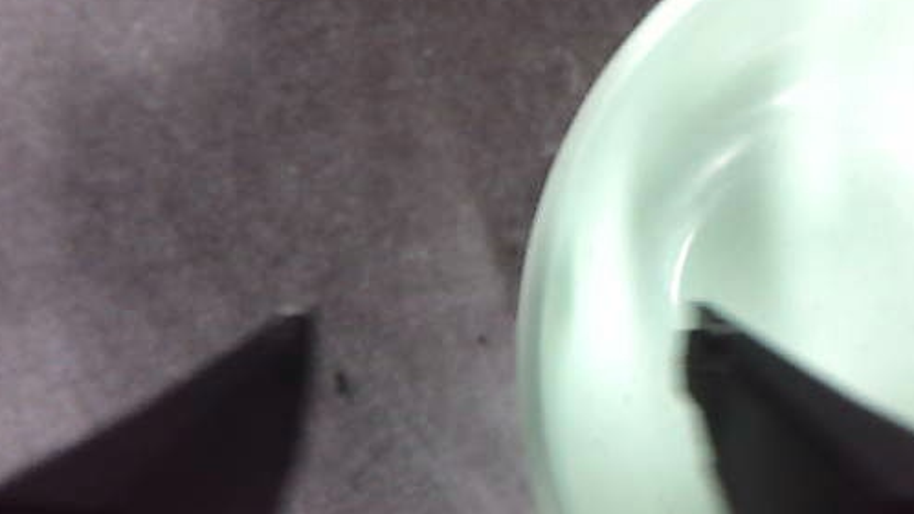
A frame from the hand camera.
Question: Is the gap between the fingertips and the green bowl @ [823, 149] smaller than 0.049 m?
Answer: No.

